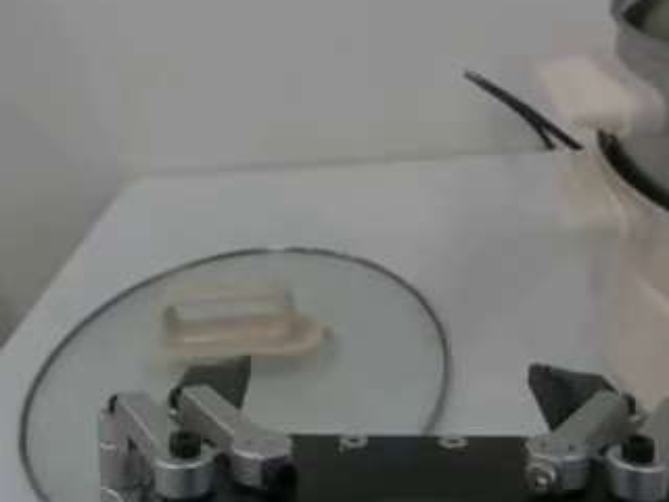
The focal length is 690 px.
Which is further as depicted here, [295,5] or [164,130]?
[164,130]

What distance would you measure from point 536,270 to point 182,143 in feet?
1.292

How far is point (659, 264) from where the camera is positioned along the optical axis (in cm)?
32.6

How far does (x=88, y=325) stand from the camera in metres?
0.531

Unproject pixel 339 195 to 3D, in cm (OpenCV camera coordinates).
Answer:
(0.5, -5.4, 66.3)

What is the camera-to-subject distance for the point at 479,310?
495 millimetres

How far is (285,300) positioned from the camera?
1.465 feet

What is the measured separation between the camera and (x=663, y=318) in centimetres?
33.5

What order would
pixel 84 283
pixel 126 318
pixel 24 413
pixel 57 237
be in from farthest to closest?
pixel 57 237
pixel 84 283
pixel 126 318
pixel 24 413

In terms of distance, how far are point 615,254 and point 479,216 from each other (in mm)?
247

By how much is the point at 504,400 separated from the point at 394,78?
361 millimetres

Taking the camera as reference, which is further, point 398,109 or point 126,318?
point 398,109

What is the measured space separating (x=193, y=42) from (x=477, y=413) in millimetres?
450

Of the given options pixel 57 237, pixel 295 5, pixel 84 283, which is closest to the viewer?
pixel 84 283

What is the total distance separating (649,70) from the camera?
0.957ft

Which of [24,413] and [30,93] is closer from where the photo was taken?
[24,413]

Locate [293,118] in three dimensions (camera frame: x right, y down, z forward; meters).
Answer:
(-0.041, -0.136, 0.699)

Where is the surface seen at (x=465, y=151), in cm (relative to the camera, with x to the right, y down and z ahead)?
(13.5, -10.3, 70.5)

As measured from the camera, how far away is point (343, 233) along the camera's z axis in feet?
1.979

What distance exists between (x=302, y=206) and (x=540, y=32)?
0.912ft

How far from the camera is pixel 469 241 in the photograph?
1.880 feet

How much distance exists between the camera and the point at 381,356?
46.0cm

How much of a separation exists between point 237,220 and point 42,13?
0.281m
